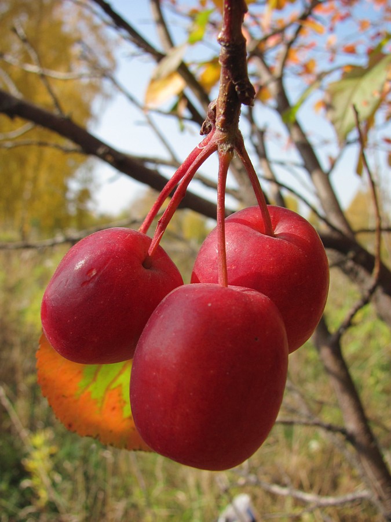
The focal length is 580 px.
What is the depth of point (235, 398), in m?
0.09
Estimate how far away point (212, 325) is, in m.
0.09
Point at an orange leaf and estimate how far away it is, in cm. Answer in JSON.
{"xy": [88, 398], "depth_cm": 12.8}
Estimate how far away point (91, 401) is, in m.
0.13
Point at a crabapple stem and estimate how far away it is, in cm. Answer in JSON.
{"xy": [220, 211], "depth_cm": 9.7}
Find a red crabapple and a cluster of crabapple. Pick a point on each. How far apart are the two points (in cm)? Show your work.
Red crabapple: at (208, 374), depth ≈ 8.8 cm
Cluster of crabapple: at (194, 323), depth ≈ 9.0 cm
Offset across the image ≈ 0.8 cm
Depth offset = 9.0 - 8.8 = 0.2 cm
Distance = √(offset across the image² + depth offset²) = √(0.8² + 0.2²) = 0.8 cm
